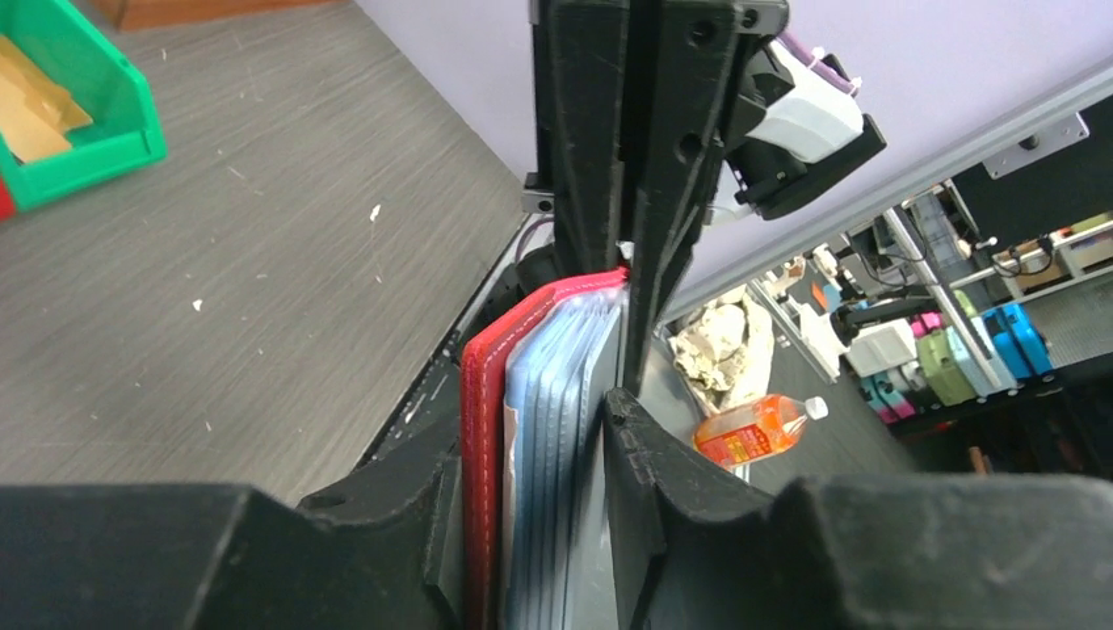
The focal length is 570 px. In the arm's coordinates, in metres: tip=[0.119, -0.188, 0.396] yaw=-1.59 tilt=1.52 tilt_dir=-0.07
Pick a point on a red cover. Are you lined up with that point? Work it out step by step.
Red cover: pixel (488, 348)
Going straight down, the gripper lands at: (163, 589)
Offset right in the image ~ -0.036 m (measured parallel to the ground, though from here the point appears right of the landing spot)
Offset up in the image ~ -0.015 m (measured parallel to the ground, though from here the point appears above the landing spot)
Image right, in the arm's axes = (cos(yaw), sin(yaw)) = (cos(-1.59), sin(-1.59)) = (-0.019, -1.000)
Image up, in the arm's axes = (-sin(yaw), cos(yaw)) = (1.000, -0.019)
Move = offset right * image right + offset up * image up = -0.036 * (-0.019, -1.000) + (-0.015) * (1.000, -0.019) = (-0.014, 0.036) m
New position = tip + move = (0.119, -0.188) + (-0.014, 0.036) = (0.105, -0.152) m
Length of the move = sqrt((-0.014)**2 + 0.036**2) = 0.039 m
Lined up (within 0.02 m)? 0.039 >= 0.02, so no
